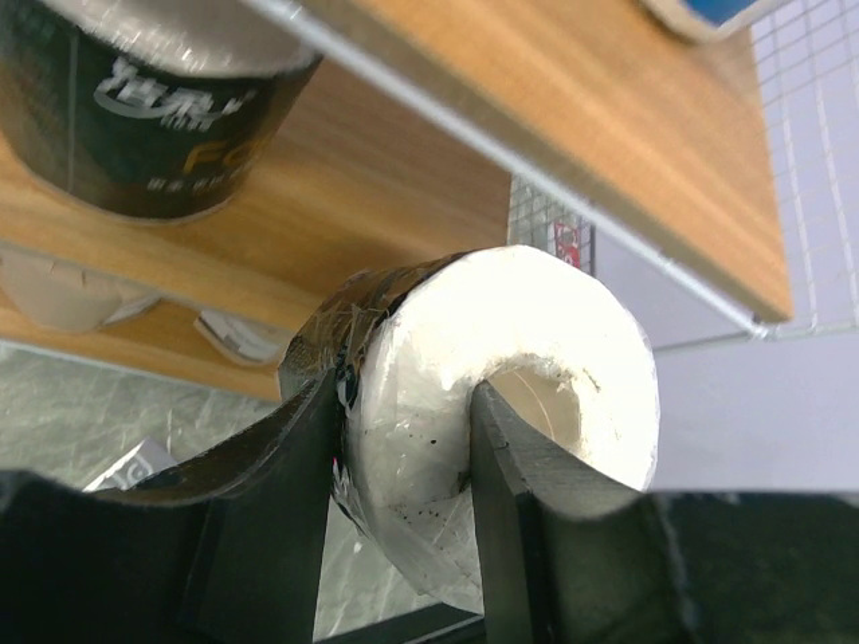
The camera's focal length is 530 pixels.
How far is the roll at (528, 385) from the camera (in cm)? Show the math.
Real size ≈ 9.9 cm
Endpoints: (353, 518), (628, 311)
Size in pixels = √((628 - 353)² + (518 - 311)²) = 344 px
Distance = focal length · real size / size in pixels = 530 · 9.9 / 344 = 15.3 cm
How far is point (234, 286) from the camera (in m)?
0.24
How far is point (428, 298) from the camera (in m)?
0.13
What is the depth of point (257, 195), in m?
0.25
